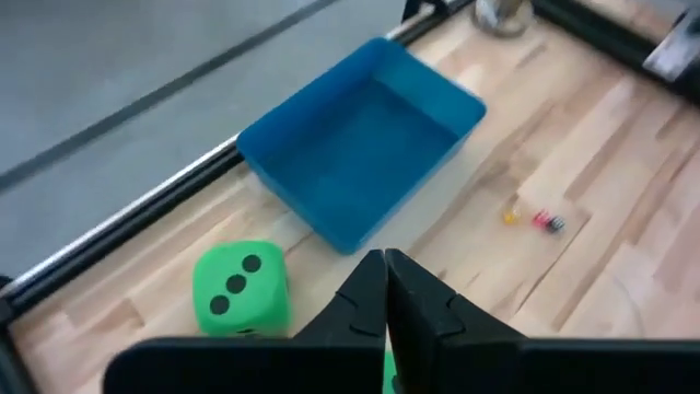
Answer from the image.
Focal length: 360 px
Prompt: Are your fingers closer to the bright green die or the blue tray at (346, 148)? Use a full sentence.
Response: Of the bright green die and the blue tray, the one the claw is nearest to is the bright green die.

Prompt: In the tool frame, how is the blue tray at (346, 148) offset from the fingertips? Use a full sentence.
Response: Move the gripper 21 mm left, 41 mm down and 371 mm forward.

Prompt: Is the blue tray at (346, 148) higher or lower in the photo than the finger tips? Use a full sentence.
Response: In the photo, the blue tray at (346, 148) appears higher than the finger tips.

